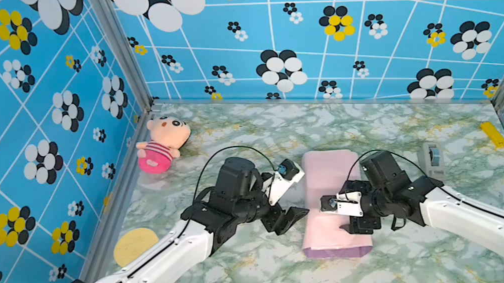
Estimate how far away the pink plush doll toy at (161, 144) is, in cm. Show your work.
Edges: (147, 173), (175, 116)
Real size ≈ 17.6 cm
Size in the image = √((175 − 147)² + (173 − 116)²) = 64 px
Focal length ≈ 370 px
Distance from the camera = focal length × real size / size in the image = 370 × 17.6 / 64 = 101.8 cm
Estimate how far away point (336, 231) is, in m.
0.869
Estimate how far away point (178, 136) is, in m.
1.062
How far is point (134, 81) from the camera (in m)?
1.171
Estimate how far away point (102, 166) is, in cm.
102.5
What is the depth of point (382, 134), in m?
1.144
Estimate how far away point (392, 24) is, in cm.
105.8
